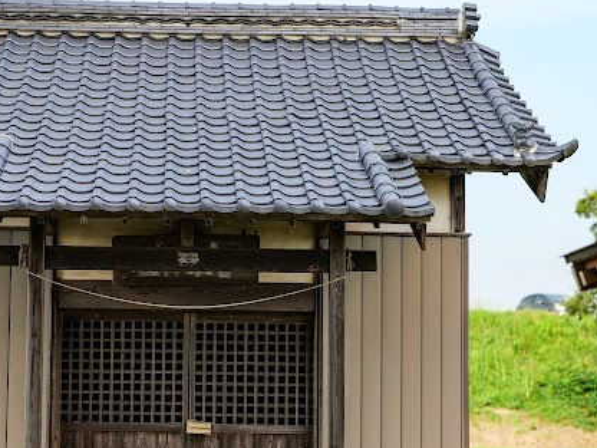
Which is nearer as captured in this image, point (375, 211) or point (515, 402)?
point (375, 211)

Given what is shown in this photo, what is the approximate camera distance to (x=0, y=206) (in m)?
8.47

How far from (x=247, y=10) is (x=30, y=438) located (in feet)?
18.6

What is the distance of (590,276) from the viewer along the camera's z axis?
7150mm

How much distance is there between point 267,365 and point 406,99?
311cm

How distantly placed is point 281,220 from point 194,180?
2.73ft

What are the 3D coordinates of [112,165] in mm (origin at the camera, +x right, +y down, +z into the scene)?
(-1647, -519, 9528)

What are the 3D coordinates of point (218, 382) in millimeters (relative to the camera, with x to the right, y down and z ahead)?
(-765, 1529, 10361)

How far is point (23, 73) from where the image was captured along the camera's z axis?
1134 centimetres

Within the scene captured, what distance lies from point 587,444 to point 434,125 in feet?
52.4

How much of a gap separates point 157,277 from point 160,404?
4.59 ft

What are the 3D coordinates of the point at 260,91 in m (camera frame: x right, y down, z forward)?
(-0.40, -1.39, 11.40)

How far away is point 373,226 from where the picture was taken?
10553 millimetres

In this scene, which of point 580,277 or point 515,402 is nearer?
point 580,277

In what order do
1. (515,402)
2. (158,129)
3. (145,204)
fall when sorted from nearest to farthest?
(145,204) → (158,129) → (515,402)

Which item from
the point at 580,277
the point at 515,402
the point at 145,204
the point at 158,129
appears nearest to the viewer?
the point at 580,277

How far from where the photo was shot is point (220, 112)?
10.9 m

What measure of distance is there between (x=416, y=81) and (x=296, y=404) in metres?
3.75

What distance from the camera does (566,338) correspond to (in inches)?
1089

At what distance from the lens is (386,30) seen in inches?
493

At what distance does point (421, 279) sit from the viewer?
417 inches

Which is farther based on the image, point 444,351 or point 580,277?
point 444,351

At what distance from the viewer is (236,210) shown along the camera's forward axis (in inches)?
344
